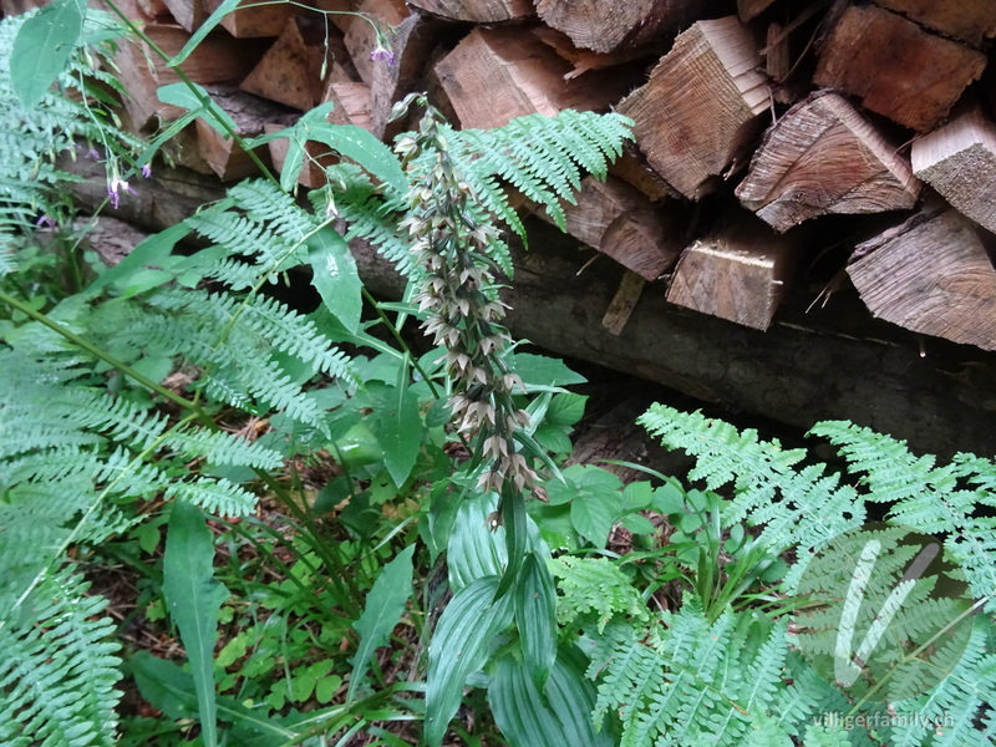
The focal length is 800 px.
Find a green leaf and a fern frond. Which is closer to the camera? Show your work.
Green leaf: pixel (381, 614), depth ≈ 55.8 cm
Fern frond: pixel (760, 479), depth ≈ 44.9 cm
Depths: 44.9 < 55.8
Closer to the camera: fern frond
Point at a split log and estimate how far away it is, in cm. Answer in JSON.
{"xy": [519, 80], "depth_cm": 59.6}
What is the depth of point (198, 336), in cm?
53.2
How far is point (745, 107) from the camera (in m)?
0.524
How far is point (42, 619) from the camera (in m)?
0.416
